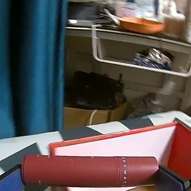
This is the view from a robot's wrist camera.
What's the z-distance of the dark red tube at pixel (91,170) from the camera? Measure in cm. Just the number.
12.4
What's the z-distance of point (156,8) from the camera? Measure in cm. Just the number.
83.5
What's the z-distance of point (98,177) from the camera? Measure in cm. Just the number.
12.3
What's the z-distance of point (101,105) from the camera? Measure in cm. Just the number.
93.6
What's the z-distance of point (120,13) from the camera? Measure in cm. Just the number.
76.9
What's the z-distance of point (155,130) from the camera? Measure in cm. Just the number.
31.1
